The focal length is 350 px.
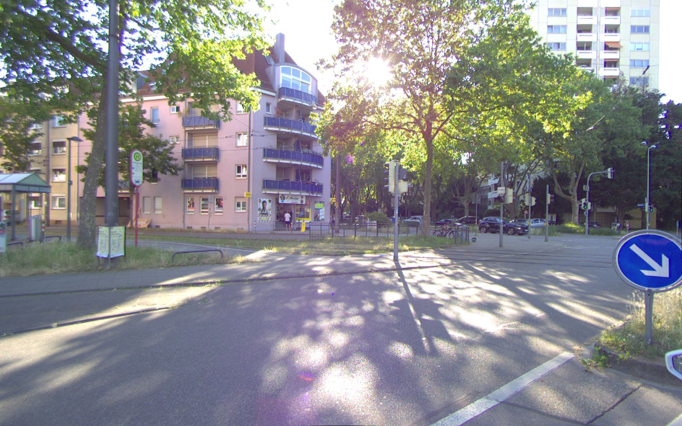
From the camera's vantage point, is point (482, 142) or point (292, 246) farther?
point (482, 142)

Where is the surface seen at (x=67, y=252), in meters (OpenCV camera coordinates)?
(-8.67, 1.12, 10.97)

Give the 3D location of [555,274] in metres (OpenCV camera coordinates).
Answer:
(5.76, 1.55, 9.50)

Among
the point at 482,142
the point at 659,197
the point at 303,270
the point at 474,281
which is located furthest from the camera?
the point at 659,197

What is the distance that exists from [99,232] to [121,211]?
3660 cm

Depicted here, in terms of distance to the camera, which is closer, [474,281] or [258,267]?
[474,281]

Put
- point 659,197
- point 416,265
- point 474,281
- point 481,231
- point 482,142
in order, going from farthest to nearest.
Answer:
point 659,197 → point 481,231 → point 482,142 → point 416,265 → point 474,281

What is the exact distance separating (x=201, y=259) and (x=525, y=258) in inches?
452

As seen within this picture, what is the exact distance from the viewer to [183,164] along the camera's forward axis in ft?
106

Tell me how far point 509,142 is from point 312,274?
681 inches

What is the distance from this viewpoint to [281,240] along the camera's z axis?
751 inches

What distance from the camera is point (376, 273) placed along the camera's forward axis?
31.0 ft

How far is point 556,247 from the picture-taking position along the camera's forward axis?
1727 centimetres

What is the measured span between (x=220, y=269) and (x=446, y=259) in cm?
769

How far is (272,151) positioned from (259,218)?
588 centimetres

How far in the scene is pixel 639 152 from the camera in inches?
1501

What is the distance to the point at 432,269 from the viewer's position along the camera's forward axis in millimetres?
10257

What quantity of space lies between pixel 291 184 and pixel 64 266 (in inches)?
919

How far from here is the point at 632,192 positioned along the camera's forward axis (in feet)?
150

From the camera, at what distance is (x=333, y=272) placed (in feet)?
31.4

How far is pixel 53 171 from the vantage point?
3726 centimetres

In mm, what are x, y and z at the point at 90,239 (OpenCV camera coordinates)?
(-8859, 819, 12233)
